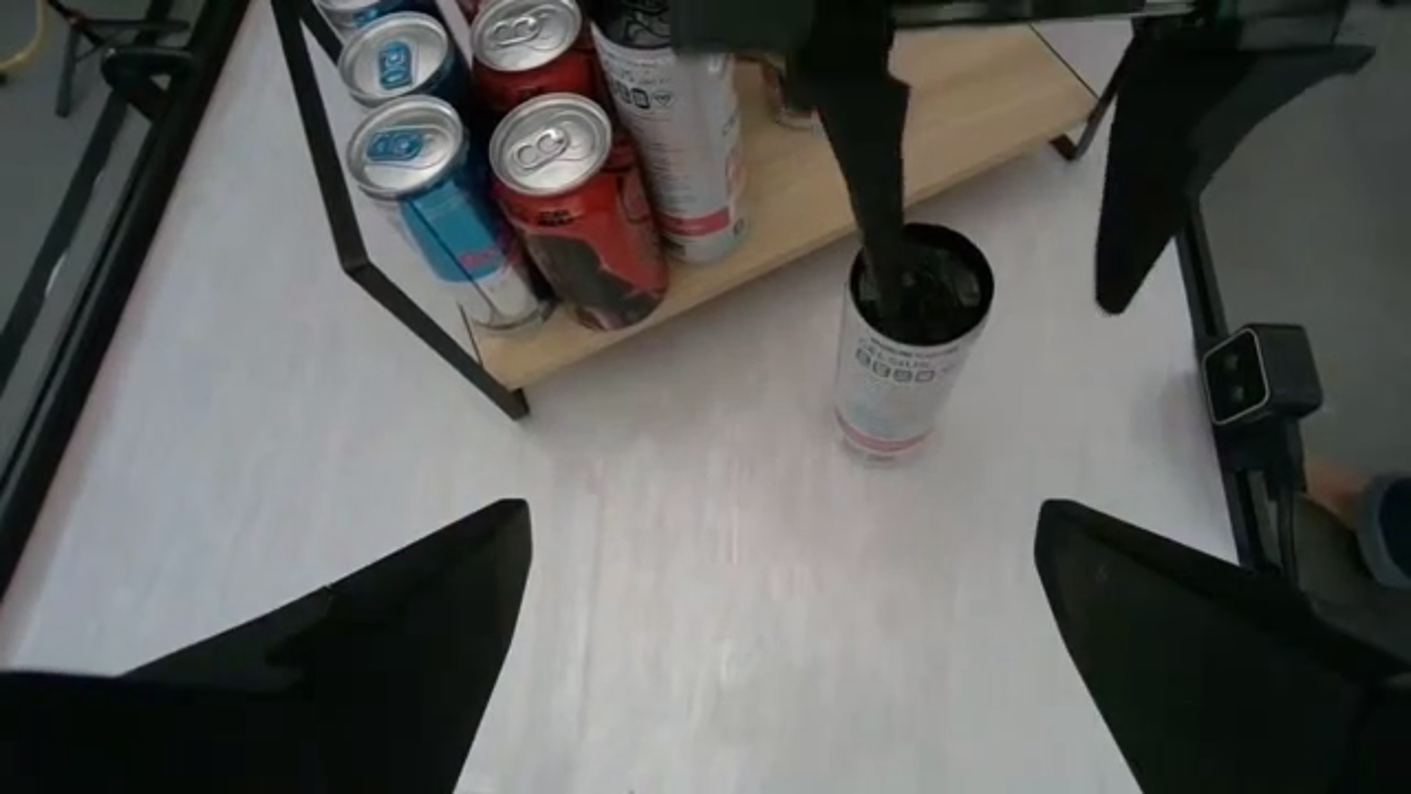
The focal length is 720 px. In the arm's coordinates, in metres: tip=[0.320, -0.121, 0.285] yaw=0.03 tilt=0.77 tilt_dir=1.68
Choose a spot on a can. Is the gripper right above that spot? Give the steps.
Can: at (905, 351)
Where the gripper would land: (779, 665)
Gap right in the image ≈ 0.052 m
Gap up in the image ≈ 0.101 m
Image right, in the arm's axes = (cos(yaw), sin(yaw)) = (cos(0.03), sin(0.03)) = (1.000, 0.030)
Image up, in the arm's axes = (-sin(yaw), cos(yaw)) = (-0.030, 1.000)
Move = gap right × image right + gap up × image up = 0.052 × (1.000, 0.030) + 0.101 × (-0.030, 1.000) = (0.049, 0.103) m
Goal = tip + move = (0.320, -0.121) + (0.049, 0.103) = (0.369, -0.018) m
Distance to move = √(0.049² + 0.103²) = 0.114 m
Lined up (within 0.02 m)? 0.114 ≥ 0.02, so no
